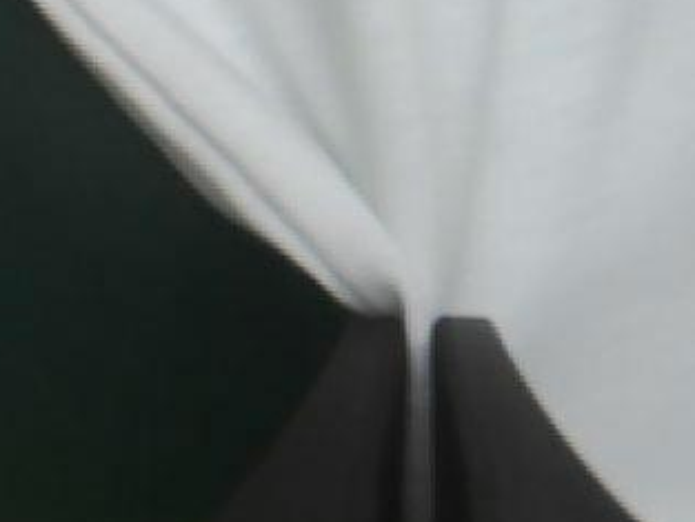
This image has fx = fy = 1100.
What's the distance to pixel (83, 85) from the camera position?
170 mm.
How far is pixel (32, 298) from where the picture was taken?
172 mm.
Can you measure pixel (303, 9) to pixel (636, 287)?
66 mm.
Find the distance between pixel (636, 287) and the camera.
167 mm.
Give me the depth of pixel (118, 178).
170 mm.
